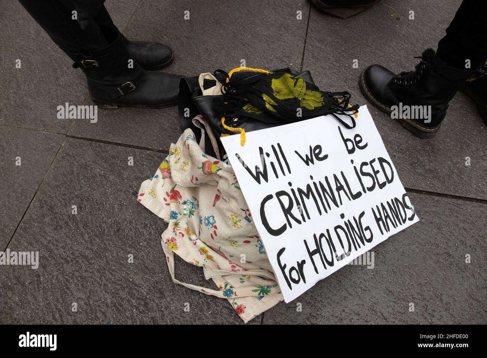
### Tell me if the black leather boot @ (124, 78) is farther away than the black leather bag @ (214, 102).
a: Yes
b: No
a: Yes

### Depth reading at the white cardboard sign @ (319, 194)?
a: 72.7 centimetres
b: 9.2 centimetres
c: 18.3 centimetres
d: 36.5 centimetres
a: 72.7 centimetres

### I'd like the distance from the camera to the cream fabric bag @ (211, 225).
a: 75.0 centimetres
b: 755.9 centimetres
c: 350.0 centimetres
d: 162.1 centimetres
a: 75.0 centimetres

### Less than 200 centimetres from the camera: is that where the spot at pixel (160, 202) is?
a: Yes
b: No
a: Yes

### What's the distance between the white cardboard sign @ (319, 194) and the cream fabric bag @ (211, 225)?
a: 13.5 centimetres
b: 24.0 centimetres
b: 24.0 centimetres

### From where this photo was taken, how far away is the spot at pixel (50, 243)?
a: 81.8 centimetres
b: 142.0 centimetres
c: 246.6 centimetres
a: 81.8 centimetres

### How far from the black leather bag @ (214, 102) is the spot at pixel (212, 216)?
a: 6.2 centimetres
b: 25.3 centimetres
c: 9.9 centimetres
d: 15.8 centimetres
b: 25.3 centimetres

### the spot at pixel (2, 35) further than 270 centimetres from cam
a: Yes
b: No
b: No

